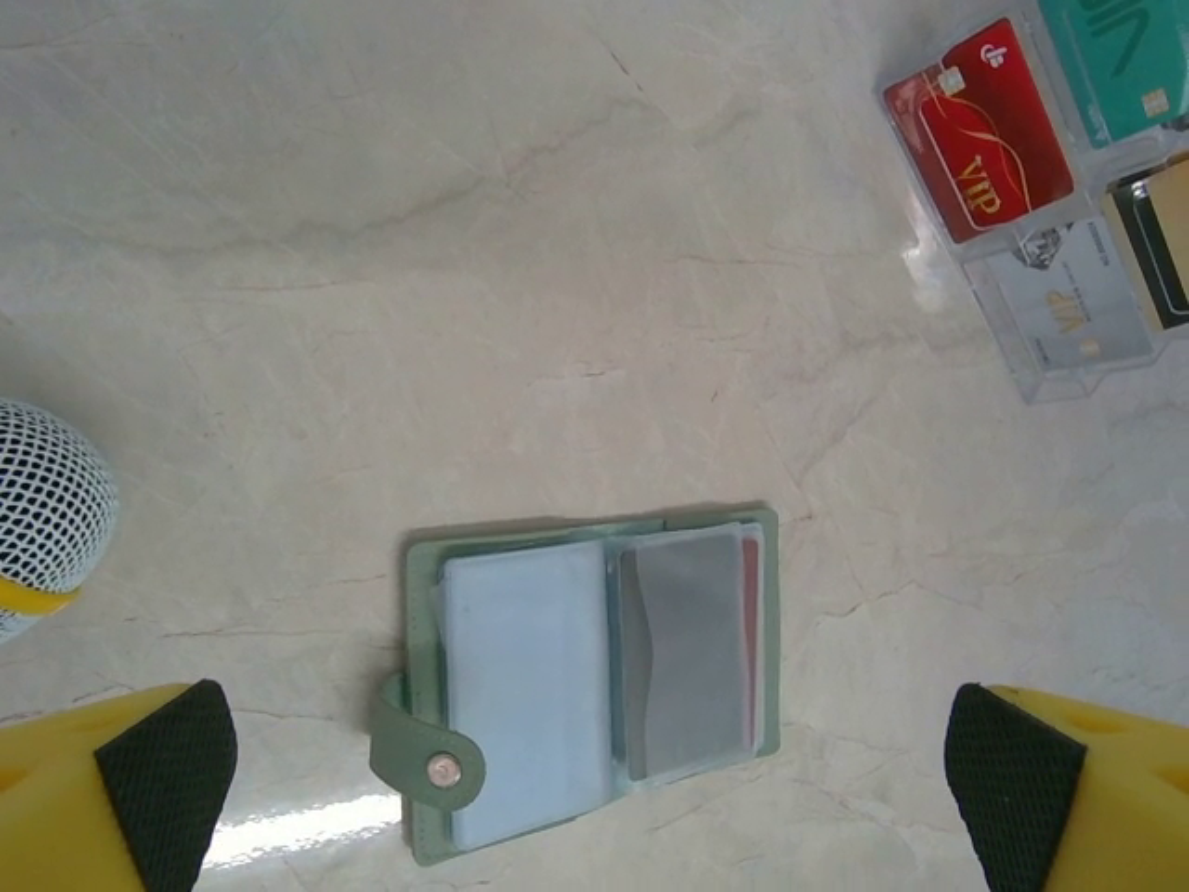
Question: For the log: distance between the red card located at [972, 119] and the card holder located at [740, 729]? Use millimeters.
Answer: They're about 289 millimeters apart.

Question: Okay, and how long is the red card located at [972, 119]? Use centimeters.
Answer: 8.4 centimeters.

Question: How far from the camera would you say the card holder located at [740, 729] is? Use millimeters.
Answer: I'd say 289 millimeters.

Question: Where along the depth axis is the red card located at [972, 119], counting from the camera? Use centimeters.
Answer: The camera is 33.0 centimeters from the red card located at [972, 119].

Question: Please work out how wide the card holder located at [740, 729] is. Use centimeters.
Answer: 10.1 centimeters, roughly.

